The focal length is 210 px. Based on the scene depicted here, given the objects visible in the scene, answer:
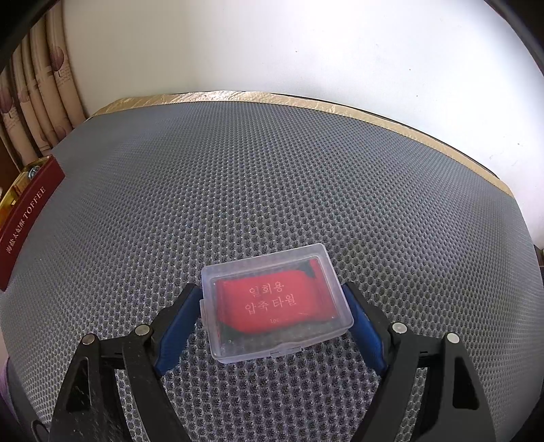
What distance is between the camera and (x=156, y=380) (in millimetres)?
45

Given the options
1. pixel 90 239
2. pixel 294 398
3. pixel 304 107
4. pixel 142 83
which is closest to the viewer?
pixel 294 398

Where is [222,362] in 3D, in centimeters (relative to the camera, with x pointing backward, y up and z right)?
(-8.5, -6.4, -2.3)

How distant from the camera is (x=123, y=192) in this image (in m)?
0.180

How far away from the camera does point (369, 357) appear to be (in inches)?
2.58

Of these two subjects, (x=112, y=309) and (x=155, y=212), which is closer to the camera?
(x=112, y=309)

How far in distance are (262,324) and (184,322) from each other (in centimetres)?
3.7

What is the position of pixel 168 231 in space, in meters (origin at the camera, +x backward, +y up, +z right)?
(-0.148, -0.002, -0.077)

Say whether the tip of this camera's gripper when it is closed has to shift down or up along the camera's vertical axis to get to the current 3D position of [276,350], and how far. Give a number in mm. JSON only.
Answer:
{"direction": "down", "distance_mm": 20}

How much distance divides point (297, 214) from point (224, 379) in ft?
0.390

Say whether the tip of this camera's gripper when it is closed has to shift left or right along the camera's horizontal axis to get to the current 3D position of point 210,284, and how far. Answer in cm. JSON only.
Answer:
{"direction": "left", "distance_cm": 3.2}

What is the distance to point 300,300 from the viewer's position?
0.100 m

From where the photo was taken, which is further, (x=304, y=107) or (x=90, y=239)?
(x=304, y=107)

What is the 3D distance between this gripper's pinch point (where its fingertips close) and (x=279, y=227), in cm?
4.2

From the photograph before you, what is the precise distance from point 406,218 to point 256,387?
165mm

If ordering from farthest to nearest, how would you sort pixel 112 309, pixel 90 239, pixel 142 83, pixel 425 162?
pixel 142 83 > pixel 425 162 > pixel 90 239 > pixel 112 309

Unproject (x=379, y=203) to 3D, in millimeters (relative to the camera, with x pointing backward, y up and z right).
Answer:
(-159, 21, 93)

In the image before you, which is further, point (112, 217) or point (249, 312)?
point (112, 217)

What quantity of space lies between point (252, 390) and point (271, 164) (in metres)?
0.178

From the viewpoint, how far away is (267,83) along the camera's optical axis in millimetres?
338

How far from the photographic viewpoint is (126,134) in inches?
10.72

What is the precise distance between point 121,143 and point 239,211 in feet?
0.861

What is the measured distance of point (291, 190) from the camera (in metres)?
0.168

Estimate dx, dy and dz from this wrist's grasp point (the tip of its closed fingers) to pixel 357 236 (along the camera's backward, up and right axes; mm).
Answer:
(-12, 31, 62)

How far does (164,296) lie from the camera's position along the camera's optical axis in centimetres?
11.8

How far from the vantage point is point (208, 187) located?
175mm

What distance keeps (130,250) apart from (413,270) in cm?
21.3
